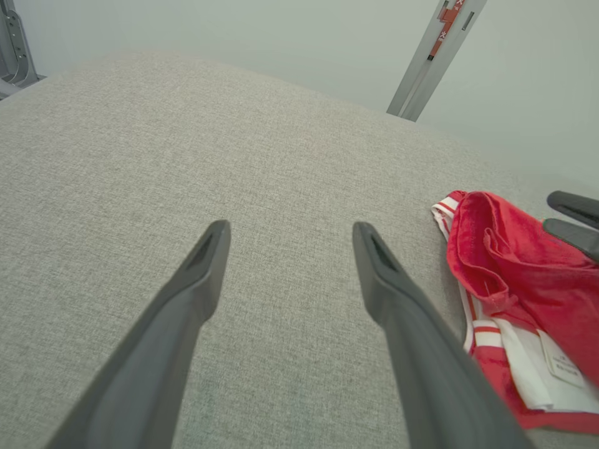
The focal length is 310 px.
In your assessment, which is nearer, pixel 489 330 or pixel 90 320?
pixel 90 320

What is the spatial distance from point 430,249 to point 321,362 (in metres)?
0.137

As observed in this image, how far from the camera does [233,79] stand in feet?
1.283

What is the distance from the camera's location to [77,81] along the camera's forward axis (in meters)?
0.314

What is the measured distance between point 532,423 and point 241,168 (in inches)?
10.53

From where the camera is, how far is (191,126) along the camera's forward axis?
29.0cm

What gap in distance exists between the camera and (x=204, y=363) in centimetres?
16.7

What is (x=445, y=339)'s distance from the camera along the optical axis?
0.066 metres

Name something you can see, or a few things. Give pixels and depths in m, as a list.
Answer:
- garment (538, 281): 0.206 m

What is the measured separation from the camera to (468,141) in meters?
0.444

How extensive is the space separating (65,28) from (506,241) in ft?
3.379

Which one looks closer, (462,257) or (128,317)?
(128,317)

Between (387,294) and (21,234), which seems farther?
(21,234)

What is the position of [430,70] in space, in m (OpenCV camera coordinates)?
(0.295, -0.347, 0.675)

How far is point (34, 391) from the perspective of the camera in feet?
0.459

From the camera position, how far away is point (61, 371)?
147 mm

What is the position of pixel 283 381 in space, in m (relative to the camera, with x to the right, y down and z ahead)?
(-0.009, 0.089, 0.173)

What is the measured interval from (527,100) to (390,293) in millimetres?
840
